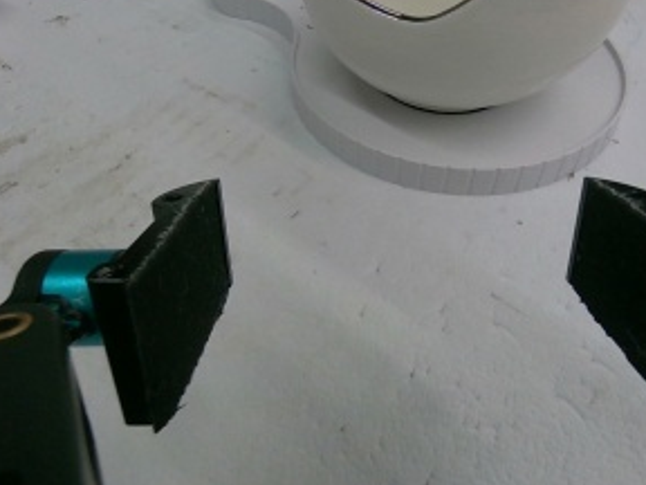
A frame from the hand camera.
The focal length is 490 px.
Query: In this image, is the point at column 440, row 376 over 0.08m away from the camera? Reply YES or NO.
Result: YES
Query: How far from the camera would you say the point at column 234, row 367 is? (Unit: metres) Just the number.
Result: 0.162
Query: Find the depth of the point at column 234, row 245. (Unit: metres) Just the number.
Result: 0.193
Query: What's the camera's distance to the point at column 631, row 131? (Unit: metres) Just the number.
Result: 0.221
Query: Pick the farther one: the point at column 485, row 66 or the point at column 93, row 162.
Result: point at column 93, row 162
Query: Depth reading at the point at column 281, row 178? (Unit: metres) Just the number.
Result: 0.214
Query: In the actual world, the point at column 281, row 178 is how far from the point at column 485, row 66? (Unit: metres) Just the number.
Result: 0.095
